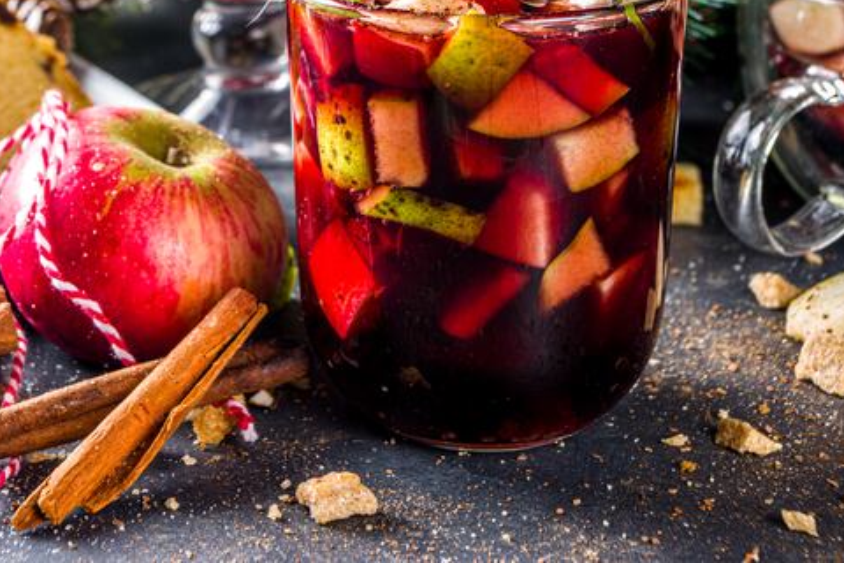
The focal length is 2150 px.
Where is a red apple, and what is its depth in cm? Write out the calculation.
Pixel: (141, 231)
Edges: (0, 263), (275, 199)
Apparent size = sqrt((275 - 0)^2 + (263 - 199)^2) = 282 px
True size: about 6.3 cm
Depth = focal length * true size / apparent size = 2150 * 6.3 / 282 = 48.0 cm
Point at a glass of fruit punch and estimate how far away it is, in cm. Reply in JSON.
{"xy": [482, 175], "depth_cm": 42.3}
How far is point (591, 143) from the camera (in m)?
0.426
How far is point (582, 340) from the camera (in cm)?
43.8
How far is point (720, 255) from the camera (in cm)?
53.5
